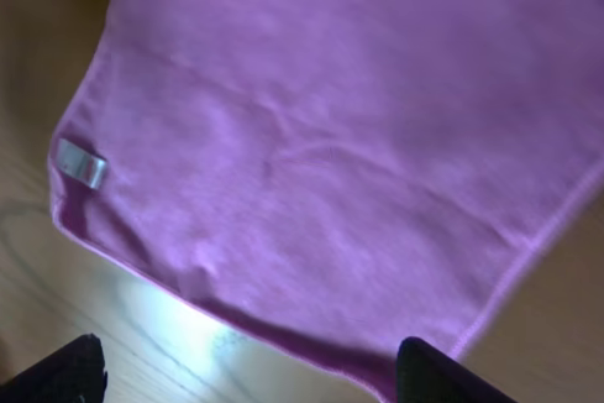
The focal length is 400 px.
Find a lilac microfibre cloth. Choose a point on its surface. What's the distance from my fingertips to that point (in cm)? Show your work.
Where the fingertips would meet: pixel (245, 368), depth ≈ 9.5 cm
Lilac microfibre cloth: pixel (357, 148), depth ≈ 23.8 cm
Ahead = object depth - fingertip depth = 23.8 - 9.5 = 14.3 cm
Right of the fingertips ≈ 6.7 cm
Down from the fingertips ≈ -7.8 cm
Distance = sqrt(ahead^2 + right^2 + down^2) = sqrt(14.3^2 + 6.7^2 + (-7.8)^2) = 17.6 cm
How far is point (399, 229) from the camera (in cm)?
24.1
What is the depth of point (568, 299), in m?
0.224
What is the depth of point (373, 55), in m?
0.226
